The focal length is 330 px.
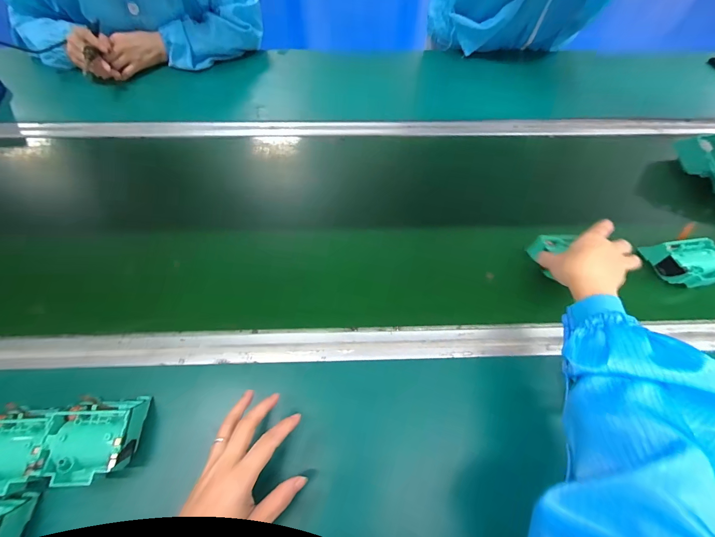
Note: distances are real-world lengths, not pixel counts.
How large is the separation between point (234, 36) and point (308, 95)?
23.1cm

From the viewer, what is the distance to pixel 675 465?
209 millimetres

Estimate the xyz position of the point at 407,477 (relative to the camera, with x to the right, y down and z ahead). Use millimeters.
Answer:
(72, 302, 471)

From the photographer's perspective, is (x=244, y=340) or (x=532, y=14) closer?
(x=244, y=340)

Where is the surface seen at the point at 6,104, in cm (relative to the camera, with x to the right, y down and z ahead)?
(-74.6, -34.9, 69.3)

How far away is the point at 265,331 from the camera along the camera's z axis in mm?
437

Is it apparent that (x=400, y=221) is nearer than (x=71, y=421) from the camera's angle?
No

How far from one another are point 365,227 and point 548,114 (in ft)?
1.632

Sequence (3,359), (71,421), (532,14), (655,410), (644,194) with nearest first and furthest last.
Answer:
(655,410)
(71,421)
(3,359)
(644,194)
(532,14)

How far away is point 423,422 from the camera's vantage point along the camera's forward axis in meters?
0.483

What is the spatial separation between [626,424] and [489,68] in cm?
84.6

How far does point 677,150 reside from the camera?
0.607 meters

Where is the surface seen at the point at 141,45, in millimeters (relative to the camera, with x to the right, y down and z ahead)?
(-480, -495, 725)

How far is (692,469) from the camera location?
20.9 centimetres

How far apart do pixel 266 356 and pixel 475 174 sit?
26.72 inches

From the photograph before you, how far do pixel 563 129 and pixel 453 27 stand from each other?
361 mm

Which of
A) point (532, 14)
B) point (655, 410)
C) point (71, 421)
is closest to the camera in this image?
point (655, 410)

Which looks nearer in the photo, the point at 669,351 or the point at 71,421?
the point at 669,351

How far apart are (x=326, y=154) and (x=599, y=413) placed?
63.4cm

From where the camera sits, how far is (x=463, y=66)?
81.4cm

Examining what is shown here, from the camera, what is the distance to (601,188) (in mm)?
689

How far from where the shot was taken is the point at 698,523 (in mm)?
193

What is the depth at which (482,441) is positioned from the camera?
0.457 metres
